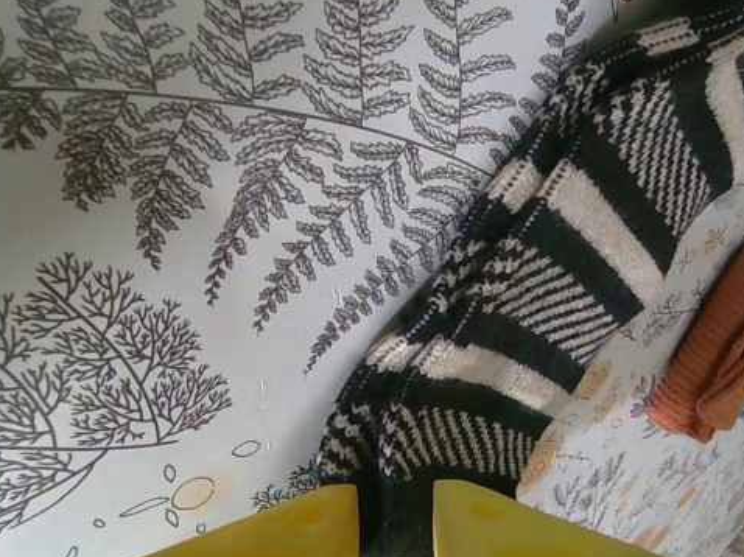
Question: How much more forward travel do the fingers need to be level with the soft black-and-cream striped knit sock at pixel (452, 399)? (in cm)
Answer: About 4.9 cm

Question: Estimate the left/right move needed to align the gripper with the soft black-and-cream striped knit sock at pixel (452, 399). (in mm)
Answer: 13 mm to the right

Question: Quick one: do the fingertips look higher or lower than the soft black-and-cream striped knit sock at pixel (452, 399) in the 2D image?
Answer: Lower

